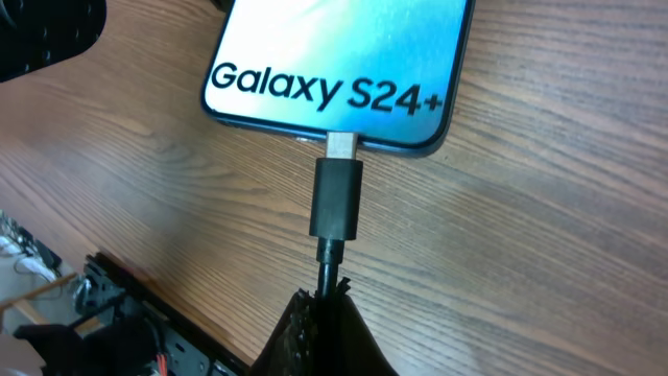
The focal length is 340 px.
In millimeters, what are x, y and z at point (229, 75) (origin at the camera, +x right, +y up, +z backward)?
(-32, 35, -106)

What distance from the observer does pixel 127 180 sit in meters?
0.449

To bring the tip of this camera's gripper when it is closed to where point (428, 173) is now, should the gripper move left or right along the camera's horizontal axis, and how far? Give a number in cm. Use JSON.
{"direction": "right", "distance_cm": 8.2}

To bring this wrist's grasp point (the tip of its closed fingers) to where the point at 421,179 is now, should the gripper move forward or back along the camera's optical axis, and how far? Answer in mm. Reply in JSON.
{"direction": "forward", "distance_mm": 193}

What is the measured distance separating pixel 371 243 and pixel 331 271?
0.231 m

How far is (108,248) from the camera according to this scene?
484 millimetres

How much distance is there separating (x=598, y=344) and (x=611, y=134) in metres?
0.152

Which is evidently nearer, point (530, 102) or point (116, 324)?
point (530, 102)

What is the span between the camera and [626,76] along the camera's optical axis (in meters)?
0.225

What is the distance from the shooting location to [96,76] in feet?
1.499

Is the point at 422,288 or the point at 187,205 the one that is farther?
the point at 187,205

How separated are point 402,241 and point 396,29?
0.756 feet

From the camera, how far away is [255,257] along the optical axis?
37.2 centimetres

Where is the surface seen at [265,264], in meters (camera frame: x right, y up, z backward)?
(-0.071, -0.085, -0.367)

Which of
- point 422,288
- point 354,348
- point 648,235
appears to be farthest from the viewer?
point 422,288

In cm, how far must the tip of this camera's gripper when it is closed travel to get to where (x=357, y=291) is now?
24.0

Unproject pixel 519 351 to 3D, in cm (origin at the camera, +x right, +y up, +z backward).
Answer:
(15.1, -13.2, -26.9)

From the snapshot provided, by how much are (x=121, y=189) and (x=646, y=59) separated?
1.813 feet

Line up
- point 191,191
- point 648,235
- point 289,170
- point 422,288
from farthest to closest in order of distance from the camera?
point 191,191 → point 289,170 → point 422,288 → point 648,235

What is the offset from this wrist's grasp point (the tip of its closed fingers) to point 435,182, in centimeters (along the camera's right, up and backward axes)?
(8.8, 3.8, -18.8)

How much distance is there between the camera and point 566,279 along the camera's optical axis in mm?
250

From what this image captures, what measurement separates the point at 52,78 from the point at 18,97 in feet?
0.337

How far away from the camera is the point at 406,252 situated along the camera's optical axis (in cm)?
30.0

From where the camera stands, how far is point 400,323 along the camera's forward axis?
0.309m

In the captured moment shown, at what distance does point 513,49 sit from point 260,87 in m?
0.228

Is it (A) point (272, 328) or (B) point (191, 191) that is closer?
(A) point (272, 328)

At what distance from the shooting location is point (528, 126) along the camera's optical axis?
25.1 cm
